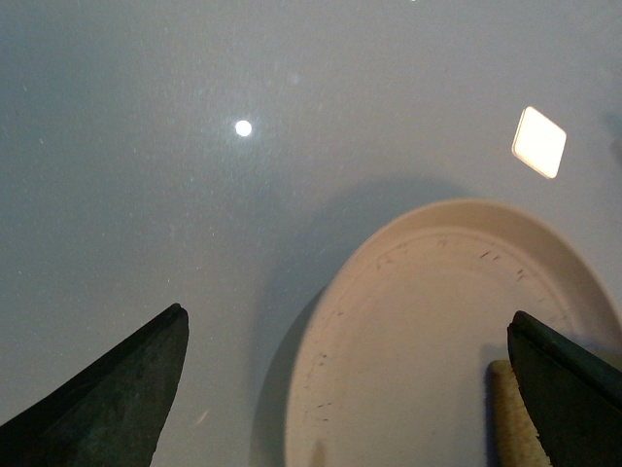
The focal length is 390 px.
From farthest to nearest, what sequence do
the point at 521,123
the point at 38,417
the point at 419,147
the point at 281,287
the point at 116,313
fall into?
1. the point at 521,123
2. the point at 419,147
3. the point at 281,287
4. the point at 116,313
5. the point at 38,417

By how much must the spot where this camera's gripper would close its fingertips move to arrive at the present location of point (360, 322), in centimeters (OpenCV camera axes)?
(1.7, 2.3, 10.3)

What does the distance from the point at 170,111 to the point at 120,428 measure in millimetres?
167

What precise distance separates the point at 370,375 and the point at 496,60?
10.01 inches

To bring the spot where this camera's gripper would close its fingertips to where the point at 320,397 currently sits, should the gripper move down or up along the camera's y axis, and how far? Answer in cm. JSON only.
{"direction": "down", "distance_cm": 5.4}

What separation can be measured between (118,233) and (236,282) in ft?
0.20

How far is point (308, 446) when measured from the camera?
0.17 meters

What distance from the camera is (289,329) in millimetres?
196

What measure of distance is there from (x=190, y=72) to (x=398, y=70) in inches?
5.36

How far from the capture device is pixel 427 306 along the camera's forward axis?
0.23 m

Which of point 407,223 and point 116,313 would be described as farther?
point 407,223

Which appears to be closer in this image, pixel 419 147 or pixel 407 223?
pixel 407 223

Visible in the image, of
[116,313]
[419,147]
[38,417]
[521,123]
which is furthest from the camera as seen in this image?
[521,123]

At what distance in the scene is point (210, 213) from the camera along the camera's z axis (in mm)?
196

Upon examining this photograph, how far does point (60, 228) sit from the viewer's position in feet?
0.56

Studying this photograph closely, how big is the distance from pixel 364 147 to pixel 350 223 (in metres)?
0.05

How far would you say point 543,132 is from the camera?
0.30m

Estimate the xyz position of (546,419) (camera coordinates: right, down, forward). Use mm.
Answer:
(53, 40, 86)

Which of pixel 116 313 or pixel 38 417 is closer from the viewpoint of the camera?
pixel 38 417

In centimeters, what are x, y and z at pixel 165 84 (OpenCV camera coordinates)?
(-7.6, -8.1, 20.1)

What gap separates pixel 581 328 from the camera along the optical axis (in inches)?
9.79

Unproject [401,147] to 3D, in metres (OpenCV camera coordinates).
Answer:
(0.058, -0.058, 0.247)

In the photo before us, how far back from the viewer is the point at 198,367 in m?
0.18

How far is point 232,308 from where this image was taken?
0.621 feet

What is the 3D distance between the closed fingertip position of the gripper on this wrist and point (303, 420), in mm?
96

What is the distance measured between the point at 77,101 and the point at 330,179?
5.26 inches

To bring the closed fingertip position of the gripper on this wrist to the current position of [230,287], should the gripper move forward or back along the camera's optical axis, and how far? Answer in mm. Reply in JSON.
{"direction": "forward", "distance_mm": 90}
